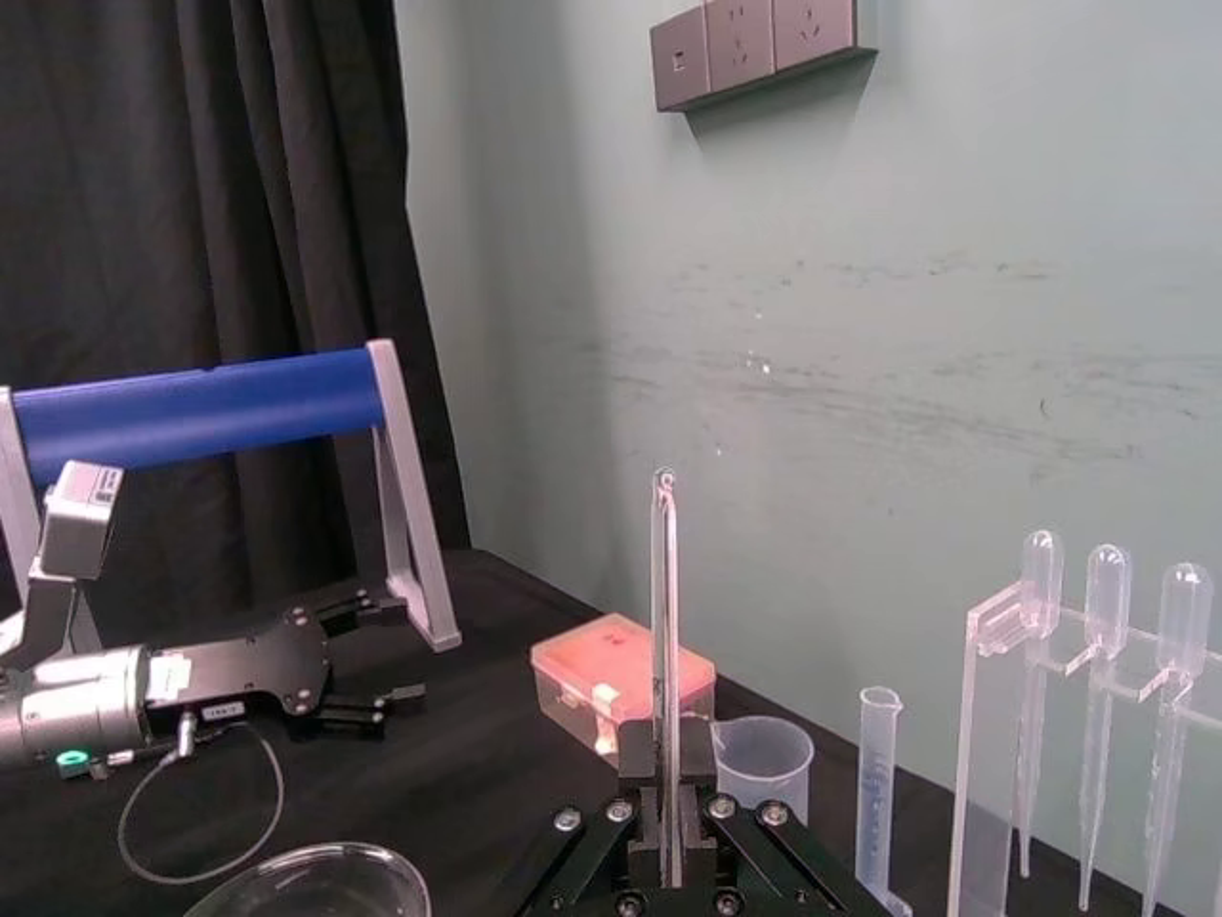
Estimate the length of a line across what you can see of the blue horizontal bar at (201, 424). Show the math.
Real span ≈ 6.9 cm
Edge pixels: (192, 371), (207, 456)
Span in pixels = √((207 - 192)² + (456 - 371)²) = 86 px
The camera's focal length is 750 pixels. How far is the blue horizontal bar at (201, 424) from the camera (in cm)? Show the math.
Depth = focal length × real span / span in pixels = 750 × 6.9 / 86 = 60.2 cm
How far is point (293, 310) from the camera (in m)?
1.075
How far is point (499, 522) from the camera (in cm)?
152.9
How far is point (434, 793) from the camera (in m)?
0.504
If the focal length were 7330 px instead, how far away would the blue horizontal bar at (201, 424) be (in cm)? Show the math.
Depth = focal length × real span / span in pixels = 7330 × 6.9 / 86 = 588.1 cm
